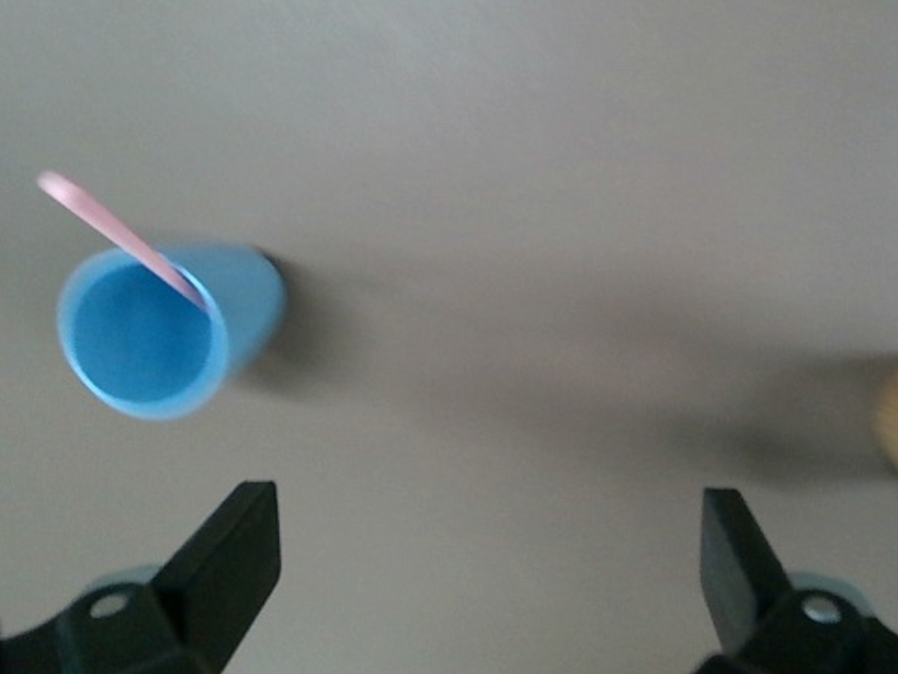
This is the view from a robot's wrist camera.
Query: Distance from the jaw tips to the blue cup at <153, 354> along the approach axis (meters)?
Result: 0.230 m
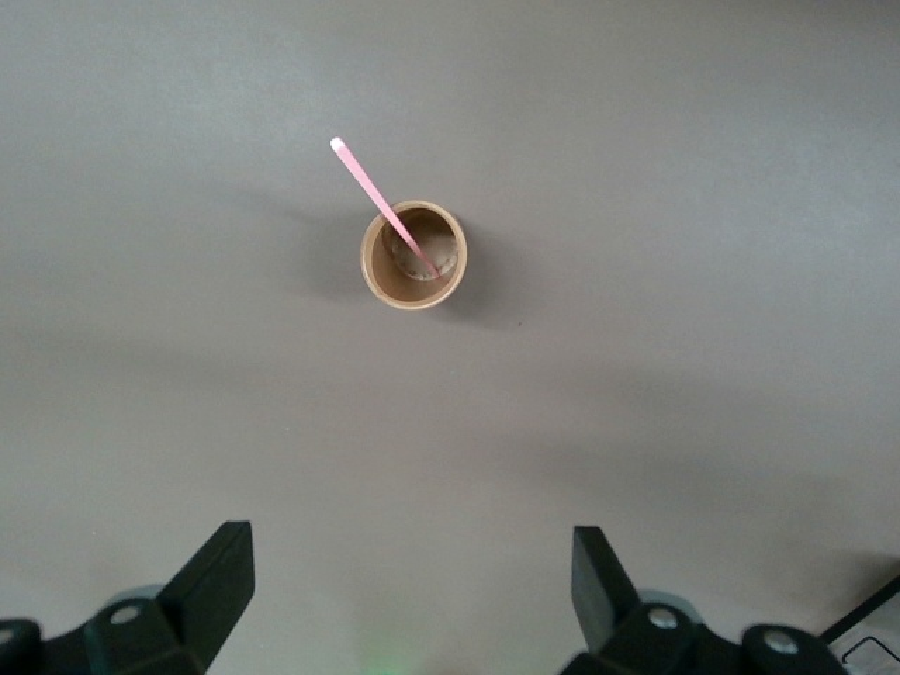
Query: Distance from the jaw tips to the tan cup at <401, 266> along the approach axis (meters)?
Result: 0.379 m
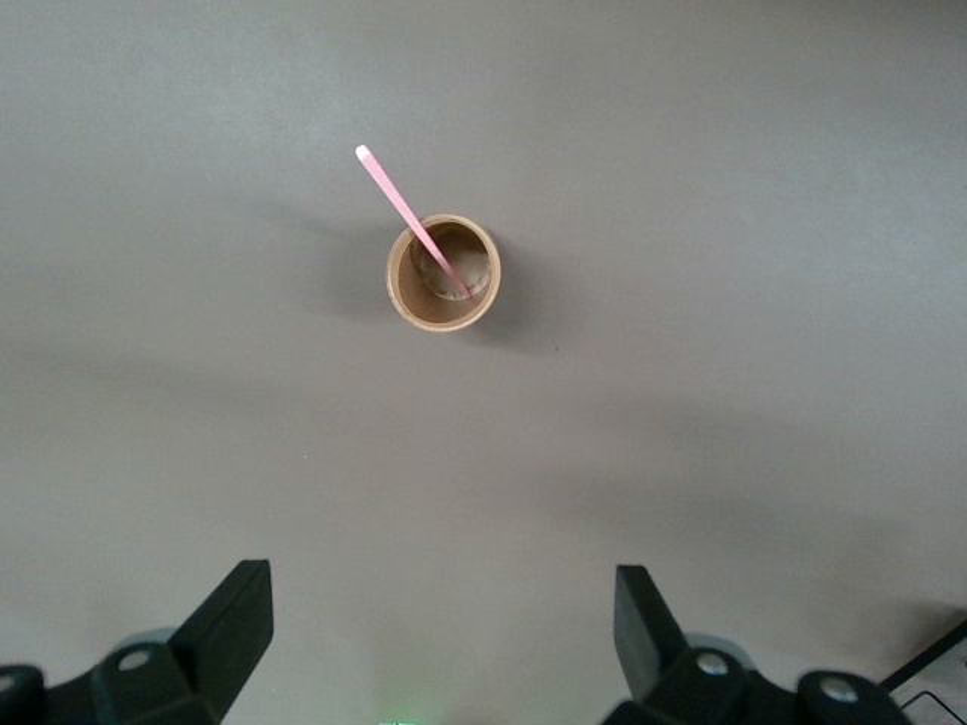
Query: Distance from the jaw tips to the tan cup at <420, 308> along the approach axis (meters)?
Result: 0.307 m
